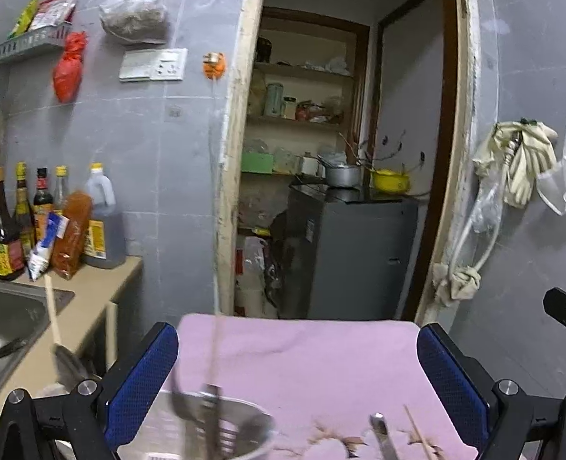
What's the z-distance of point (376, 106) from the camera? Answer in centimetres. 175 centimetres
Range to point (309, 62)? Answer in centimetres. 188 centimetres
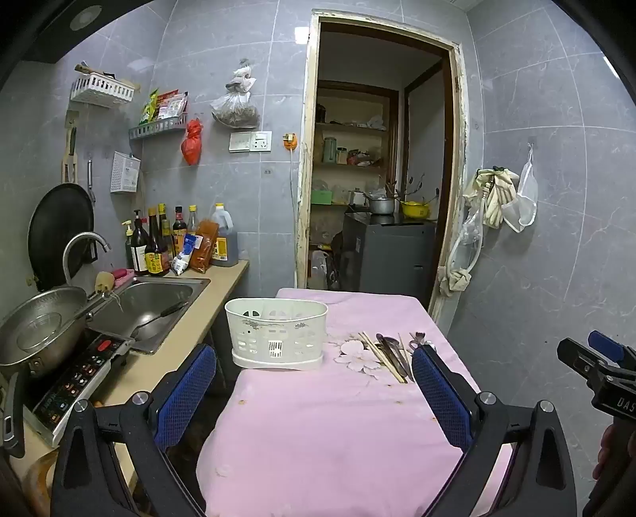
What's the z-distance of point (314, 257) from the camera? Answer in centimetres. 203 centimetres
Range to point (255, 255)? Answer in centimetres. 103 centimetres
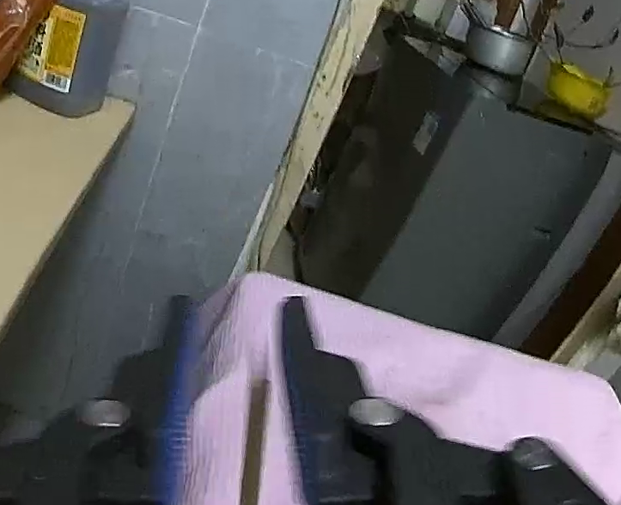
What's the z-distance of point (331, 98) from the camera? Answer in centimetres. 65 centimetres
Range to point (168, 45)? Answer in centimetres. 58 centimetres
